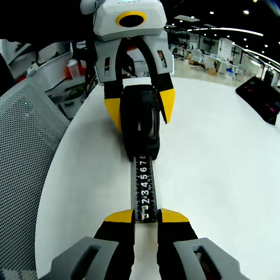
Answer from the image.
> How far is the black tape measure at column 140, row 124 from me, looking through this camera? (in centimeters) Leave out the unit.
13.6
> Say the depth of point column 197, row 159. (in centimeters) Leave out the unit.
16.9
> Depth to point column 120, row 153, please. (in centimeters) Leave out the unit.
18.4
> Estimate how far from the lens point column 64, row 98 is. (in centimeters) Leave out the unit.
130.2
